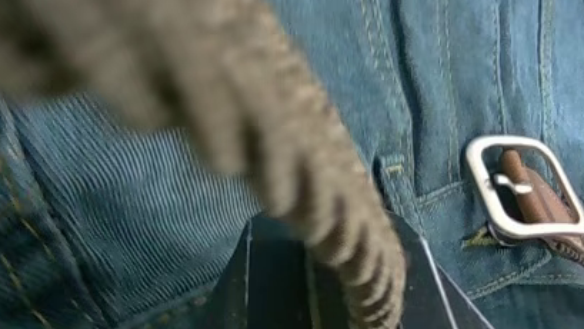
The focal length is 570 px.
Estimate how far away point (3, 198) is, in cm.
10.2
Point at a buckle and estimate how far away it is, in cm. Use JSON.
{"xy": [506, 226], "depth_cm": 18.6}
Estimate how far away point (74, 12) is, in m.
0.045
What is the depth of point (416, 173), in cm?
18.5
